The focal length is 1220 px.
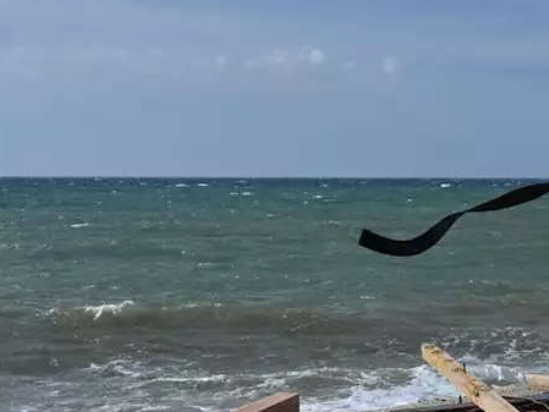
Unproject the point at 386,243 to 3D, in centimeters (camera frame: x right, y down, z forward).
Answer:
(81, 27, 891)

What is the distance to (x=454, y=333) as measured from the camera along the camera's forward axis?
18673mm

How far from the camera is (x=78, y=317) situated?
66.2 ft

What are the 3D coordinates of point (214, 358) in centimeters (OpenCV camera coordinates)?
(-80, 203, 1639)

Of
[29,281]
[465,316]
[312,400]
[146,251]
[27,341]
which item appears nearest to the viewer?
[312,400]

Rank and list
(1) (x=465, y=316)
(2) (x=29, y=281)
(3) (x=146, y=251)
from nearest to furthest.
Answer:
(1) (x=465, y=316)
(2) (x=29, y=281)
(3) (x=146, y=251)

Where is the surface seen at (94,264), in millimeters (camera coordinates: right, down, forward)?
(-4590, 1493, 31170)

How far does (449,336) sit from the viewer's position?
1815 centimetres

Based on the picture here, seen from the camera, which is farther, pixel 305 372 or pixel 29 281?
pixel 29 281

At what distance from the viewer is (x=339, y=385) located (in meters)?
13.8

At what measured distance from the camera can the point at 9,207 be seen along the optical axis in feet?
211

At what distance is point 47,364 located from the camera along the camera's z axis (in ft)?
51.9

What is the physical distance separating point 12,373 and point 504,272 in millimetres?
16200

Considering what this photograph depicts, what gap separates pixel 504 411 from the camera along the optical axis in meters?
7.69

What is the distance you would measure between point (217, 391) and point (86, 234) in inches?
1173

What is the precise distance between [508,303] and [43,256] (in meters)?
14.8

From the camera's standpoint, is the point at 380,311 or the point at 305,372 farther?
the point at 380,311

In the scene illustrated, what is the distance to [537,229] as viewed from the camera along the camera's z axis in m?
44.5

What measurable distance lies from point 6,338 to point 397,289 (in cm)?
963

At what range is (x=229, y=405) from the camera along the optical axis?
41.6ft

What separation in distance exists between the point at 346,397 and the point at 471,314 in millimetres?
9119

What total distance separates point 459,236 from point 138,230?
11.8 meters
